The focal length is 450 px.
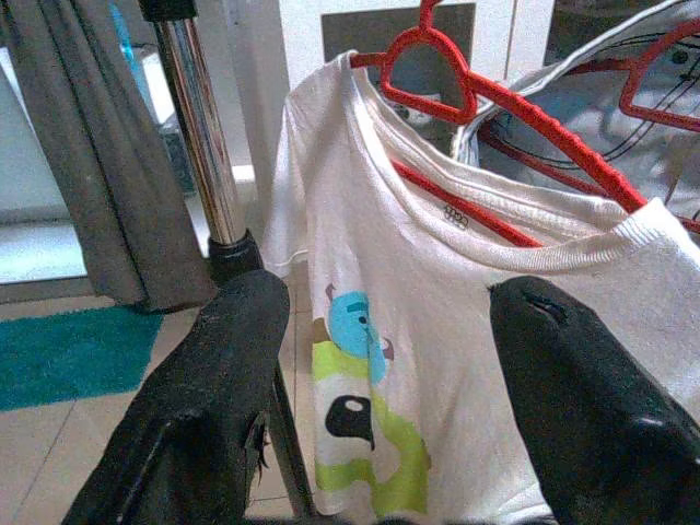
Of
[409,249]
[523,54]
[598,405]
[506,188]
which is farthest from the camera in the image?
[523,54]

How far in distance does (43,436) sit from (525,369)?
1213 millimetres

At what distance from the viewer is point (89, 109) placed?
0.930 m

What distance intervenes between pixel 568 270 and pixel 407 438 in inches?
11.20

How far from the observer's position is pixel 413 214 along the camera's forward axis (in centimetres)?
26.9

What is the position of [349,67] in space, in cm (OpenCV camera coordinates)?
(-0.3, -12.5, 28.6)

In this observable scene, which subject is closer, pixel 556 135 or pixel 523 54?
pixel 556 135

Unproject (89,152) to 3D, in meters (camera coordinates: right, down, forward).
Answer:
(-0.580, -0.240, 0.970)

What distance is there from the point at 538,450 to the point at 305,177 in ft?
1.145

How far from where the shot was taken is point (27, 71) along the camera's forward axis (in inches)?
34.39

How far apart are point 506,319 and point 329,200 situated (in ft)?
1.007

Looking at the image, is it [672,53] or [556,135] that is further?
[672,53]

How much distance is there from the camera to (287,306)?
4.14 inches

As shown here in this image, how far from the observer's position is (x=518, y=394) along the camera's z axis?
8.6 cm

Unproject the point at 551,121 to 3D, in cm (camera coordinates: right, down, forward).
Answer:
(7.8, -5.5, 17.5)

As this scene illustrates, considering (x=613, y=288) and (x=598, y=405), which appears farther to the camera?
(x=613, y=288)

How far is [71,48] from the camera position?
872 millimetres

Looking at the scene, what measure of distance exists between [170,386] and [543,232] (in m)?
0.179

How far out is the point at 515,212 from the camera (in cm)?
20.9

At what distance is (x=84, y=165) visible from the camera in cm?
97.1

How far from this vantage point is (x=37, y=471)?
923 mm

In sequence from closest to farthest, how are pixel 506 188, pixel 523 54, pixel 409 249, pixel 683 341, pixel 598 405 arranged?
pixel 598 405 < pixel 683 341 < pixel 506 188 < pixel 409 249 < pixel 523 54

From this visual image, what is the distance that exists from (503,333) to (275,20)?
2.361 feet
